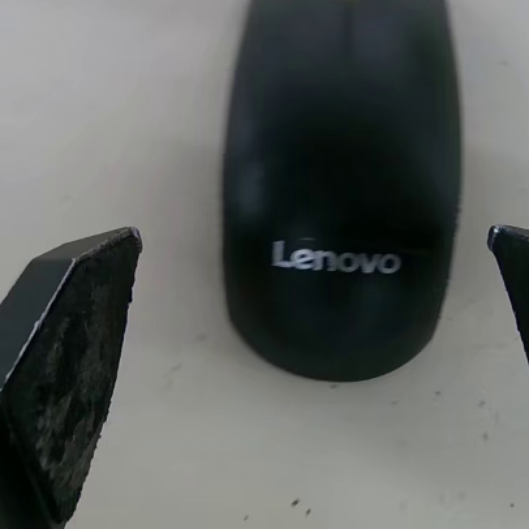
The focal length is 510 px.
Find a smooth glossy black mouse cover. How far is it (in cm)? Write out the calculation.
Location: (312, 202)
Edges: (224, 167), (459, 175)
Span in pixels = √((459 − 224)² + (175 − 167)²) = 235 px
Physical span ≈ 5.4 cm
Depth = focal length × physical span / span in pixels = 510 × 5.4 / 235 = 11.7 cm
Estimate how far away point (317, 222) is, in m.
0.107
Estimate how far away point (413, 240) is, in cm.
10.5
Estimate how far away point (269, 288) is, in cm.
11.0
